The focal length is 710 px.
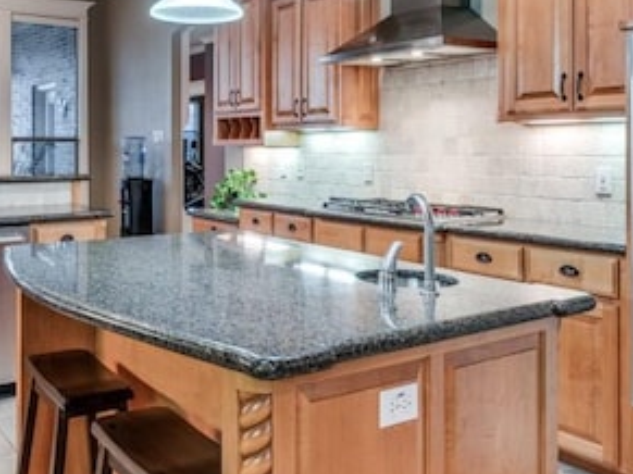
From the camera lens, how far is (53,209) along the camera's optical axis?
4066mm

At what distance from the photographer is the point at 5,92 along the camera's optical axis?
6832 millimetres

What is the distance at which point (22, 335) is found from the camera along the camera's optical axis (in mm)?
2400

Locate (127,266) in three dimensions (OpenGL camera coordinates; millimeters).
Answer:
(-572, -90, -2114)

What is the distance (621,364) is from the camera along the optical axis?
3.07 meters

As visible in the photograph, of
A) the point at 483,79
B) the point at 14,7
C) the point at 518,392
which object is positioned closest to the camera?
the point at 518,392

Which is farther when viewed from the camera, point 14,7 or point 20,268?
point 14,7

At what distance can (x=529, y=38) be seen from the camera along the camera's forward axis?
3.45 meters

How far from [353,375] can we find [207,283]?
0.57m

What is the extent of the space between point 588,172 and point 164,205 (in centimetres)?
395

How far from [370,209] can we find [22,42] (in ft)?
16.0

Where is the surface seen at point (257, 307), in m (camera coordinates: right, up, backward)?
(-0.14, -0.16, -1.67)

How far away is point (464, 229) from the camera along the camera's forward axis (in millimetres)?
3400

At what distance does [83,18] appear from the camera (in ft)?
23.8

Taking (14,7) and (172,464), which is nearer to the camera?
(172,464)

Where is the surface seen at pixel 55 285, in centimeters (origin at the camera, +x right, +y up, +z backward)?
(-67, -13, -178)

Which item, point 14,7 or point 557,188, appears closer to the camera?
point 557,188

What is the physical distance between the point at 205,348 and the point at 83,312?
388mm

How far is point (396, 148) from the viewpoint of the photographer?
4429mm

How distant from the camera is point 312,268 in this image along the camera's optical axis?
2197mm

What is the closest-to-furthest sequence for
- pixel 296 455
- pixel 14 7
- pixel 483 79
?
1. pixel 296 455
2. pixel 483 79
3. pixel 14 7

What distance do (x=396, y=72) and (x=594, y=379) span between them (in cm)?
204

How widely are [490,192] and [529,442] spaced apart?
89.3 inches
